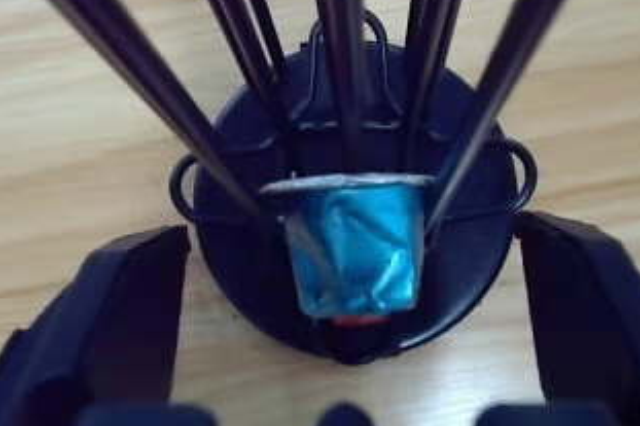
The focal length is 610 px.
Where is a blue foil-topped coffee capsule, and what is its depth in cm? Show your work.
Pixel: (350, 223)
Endpoints: (345, 175), (345, 320)
Apparent span = 320 - 175 = 145 px
Real span ≈ 3.4 cm
Depth = focal length × real span / apparent span = 610 × 3.4 / 145 = 14.3 cm
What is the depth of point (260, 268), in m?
0.20
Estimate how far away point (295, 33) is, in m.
0.22
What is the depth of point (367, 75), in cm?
21.2
